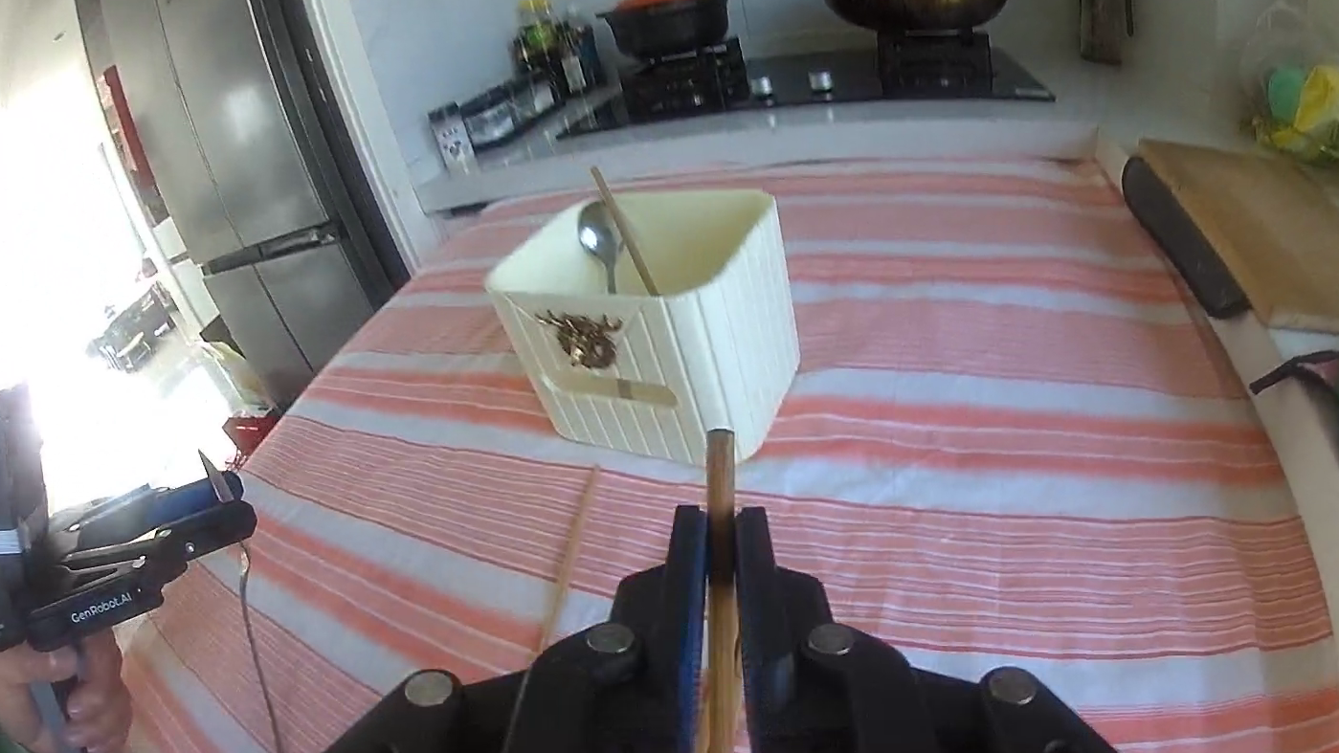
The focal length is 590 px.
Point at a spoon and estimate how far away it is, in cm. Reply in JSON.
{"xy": [595, 232], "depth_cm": 41.7}
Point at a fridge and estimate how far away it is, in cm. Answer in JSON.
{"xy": [293, 285], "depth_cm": 105.7}
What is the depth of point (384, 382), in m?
0.51
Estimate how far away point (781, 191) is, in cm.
66.0
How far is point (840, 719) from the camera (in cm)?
6.2
